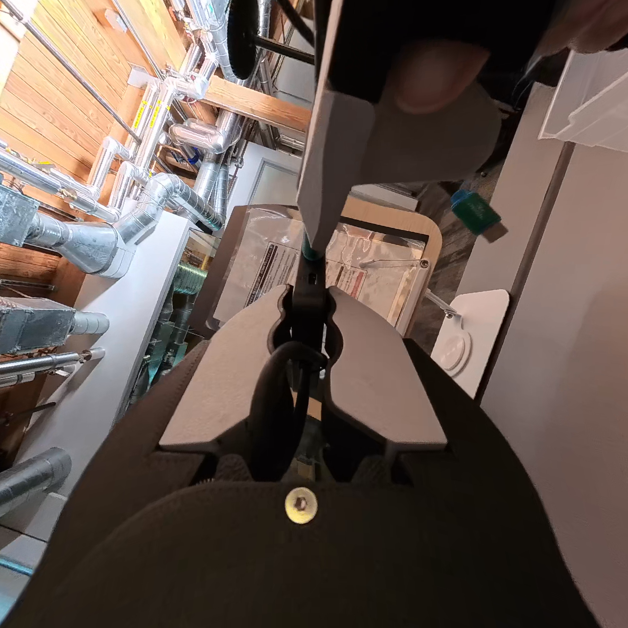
In this photo, of the switch at [307, 295] and pixel [555, 261], the one closer to the camera is the switch at [307, 295].
By my estimate, pixel [175, 336] is 430 cm from the camera.
Pixel [547, 401] is at a depth of 29 cm.
